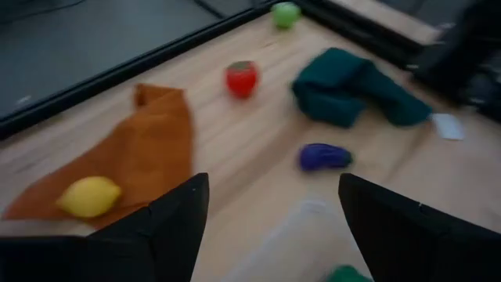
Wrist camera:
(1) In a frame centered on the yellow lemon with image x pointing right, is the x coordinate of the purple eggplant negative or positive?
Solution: Positive.
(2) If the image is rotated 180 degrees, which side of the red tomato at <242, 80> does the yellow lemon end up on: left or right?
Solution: Right.
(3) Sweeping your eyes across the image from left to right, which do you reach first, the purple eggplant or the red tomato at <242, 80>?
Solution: The red tomato.
